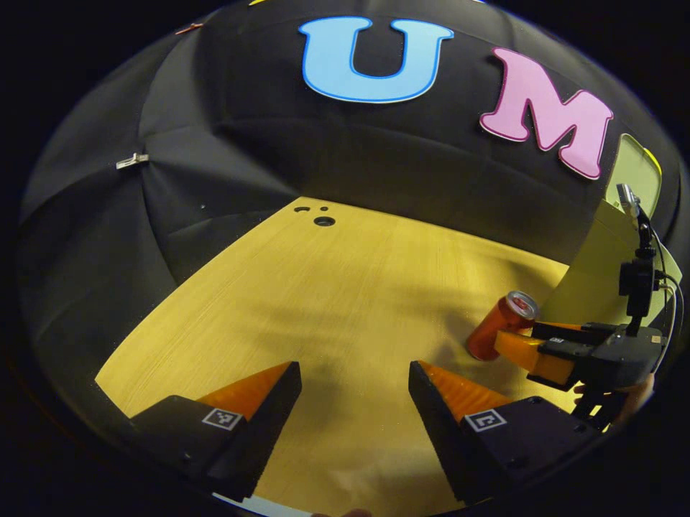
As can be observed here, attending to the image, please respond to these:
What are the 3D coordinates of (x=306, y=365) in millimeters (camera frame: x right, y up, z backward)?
(-48, -148, -249)

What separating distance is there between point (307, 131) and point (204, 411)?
0.60 m

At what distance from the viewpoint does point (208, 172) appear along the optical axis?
553mm

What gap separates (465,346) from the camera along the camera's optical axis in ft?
0.94

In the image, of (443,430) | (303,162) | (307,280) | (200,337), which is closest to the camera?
(443,430)

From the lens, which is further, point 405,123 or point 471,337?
point 405,123

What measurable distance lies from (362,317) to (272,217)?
0.41 metres

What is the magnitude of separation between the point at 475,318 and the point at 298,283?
12.21 inches

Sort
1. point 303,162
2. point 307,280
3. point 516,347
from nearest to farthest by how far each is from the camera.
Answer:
point 516,347
point 307,280
point 303,162

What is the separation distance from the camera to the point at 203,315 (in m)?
0.29

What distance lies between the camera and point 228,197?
62.6 centimetres

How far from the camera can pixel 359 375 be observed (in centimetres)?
24.4

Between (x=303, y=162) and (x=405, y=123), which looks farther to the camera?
(x=303, y=162)

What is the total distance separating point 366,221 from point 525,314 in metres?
0.47

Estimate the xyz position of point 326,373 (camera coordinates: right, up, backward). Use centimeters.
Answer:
(-2.3, -15.6, -24.3)

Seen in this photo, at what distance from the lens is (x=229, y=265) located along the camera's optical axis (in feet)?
1.32

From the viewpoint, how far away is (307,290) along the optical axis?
36.8 cm

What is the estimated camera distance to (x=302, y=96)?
408 mm

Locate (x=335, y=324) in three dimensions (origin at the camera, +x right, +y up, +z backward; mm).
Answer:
(-14, -105, -312)

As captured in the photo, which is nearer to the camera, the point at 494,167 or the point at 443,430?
the point at 443,430

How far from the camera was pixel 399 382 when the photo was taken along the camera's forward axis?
9.33 inches

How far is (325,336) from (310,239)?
274 mm

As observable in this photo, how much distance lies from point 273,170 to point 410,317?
0.57 meters
